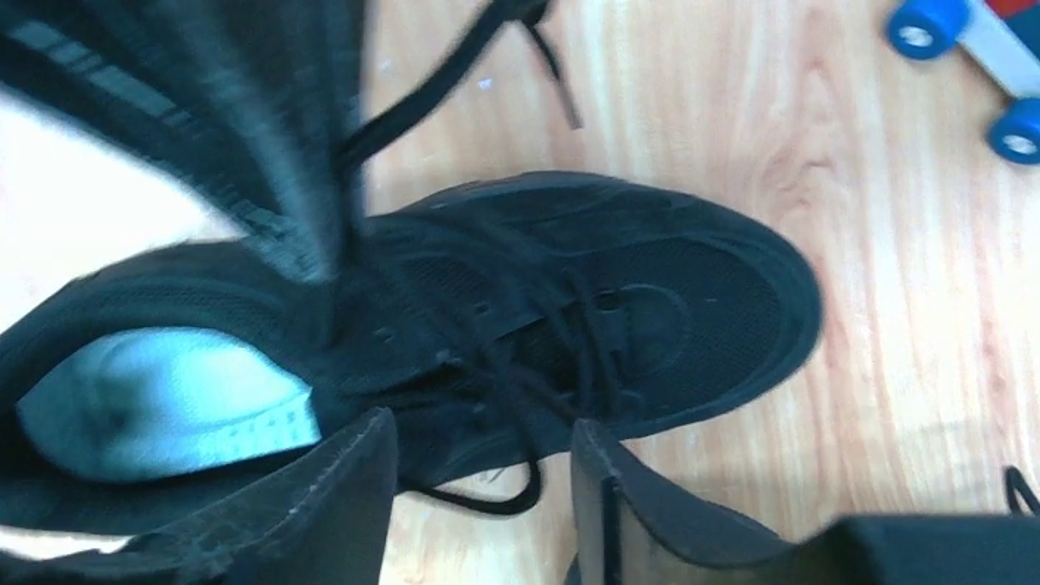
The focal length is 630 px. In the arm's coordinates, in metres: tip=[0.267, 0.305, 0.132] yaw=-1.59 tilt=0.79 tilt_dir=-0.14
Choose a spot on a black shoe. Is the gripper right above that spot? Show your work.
Black shoe: at (619, 308)
Where the gripper would land: (475, 410)
Error right in the image ≈ 0.047 m
Error up in the image ≈ 0.026 m
Image right, in the arm's axes = (cos(yaw), sin(yaw)) = (cos(-1.59), sin(-1.59)) = (-0.019, -1.000)
Image up, in the arm's axes = (-sin(yaw), cos(yaw)) = (1.000, -0.019)
Move = error right · image right + error up · image up = 0.047 · (-0.019, -1.000) + 0.026 · (1.000, -0.019) = (0.025, -0.047) m
New position = tip + move = (0.267, 0.305) + (0.025, -0.047) = (0.292, 0.258) m
Length of the move = √(0.025² + (-0.047)²) = 0.053 m
Lined up (within 0.02 m)? 0.053 ≥ 0.02, so no
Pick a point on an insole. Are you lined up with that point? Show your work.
Insole: at (167, 401)
Where the gripper would land: (475, 410)
Error right in the image ≈ -0.100 m
Error up in the image ≈ -0.004 m
Image right, in the arm's axes = (cos(yaw), sin(yaw)) = (cos(-1.59), sin(-1.59)) = (-0.019, -1.000)
Image up, in the arm's axes = (-sin(yaw), cos(yaw)) = (1.000, -0.019)
Move = error right · image right + error up · image up = -0.100 · (-0.019, -1.000) + (-0.004) · (1.000, -0.019) = (-0.002, 0.100) m
New position = tip + move = (0.267, 0.305) + (-0.002, 0.100) = (0.265, 0.405) m
Length of the move = √((-0.002)² + 0.100²) = 0.100 m
Lined up (within 0.02 m)? 0.100 ≥ 0.02, so no
